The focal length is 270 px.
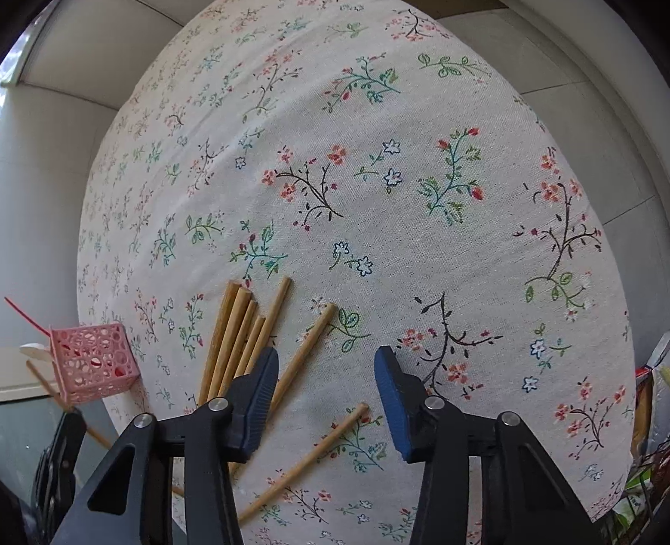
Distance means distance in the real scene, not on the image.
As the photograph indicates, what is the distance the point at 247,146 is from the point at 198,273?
9.8 centimetres

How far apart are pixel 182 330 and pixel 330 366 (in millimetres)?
131

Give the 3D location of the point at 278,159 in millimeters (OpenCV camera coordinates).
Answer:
(-35, -71, 152)

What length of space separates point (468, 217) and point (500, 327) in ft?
0.176

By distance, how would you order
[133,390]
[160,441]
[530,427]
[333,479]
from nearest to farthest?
[160,441]
[530,427]
[333,479]
[133,390]

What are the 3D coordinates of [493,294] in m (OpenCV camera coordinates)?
(0.073, 0.009, 0.106)

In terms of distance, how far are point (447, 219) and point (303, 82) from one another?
135 mm

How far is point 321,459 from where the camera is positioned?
0.137 m

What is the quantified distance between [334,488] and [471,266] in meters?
0.161

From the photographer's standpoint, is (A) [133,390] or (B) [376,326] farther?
(A) [133,390]

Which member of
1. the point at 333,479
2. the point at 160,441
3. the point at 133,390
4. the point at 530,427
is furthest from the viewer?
the point at 133,390

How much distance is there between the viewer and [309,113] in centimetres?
14.4

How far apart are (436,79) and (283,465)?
0.874 ft

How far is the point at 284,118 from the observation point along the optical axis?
0.498 ft

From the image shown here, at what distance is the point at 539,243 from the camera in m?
0.096

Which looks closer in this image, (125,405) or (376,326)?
(376,326)

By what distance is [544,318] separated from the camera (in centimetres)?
9.5

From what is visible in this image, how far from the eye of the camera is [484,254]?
0.108m

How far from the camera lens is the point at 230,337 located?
15.8 centimetres

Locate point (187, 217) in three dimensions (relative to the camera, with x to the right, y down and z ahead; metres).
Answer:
(-0.118, -0.046, 0.186)

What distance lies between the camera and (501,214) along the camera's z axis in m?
0.104

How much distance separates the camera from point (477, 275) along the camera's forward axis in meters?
0.109

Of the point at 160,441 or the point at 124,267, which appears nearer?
the point at 160,441
